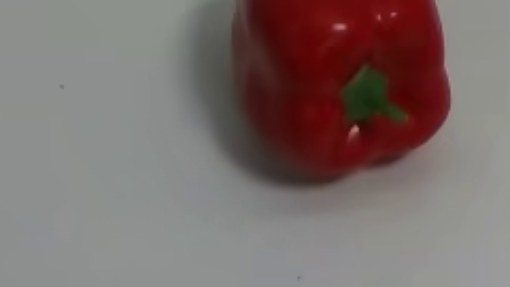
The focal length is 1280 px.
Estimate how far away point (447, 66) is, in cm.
49.0
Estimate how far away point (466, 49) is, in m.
0.496
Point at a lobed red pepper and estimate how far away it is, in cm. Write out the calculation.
Pixel: (341, 83)
Opposite edges: (237, 72), (443, 33)
Size in pixels = sqrt((443 - 237)^2 + (72 - 33)^2) = 210 px
Physical size: about 7.3 cm
Depth = focal length * physical size / size in pixels = 1280 * 7.3 / 210 = 44.5 cm
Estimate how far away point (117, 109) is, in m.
0.470
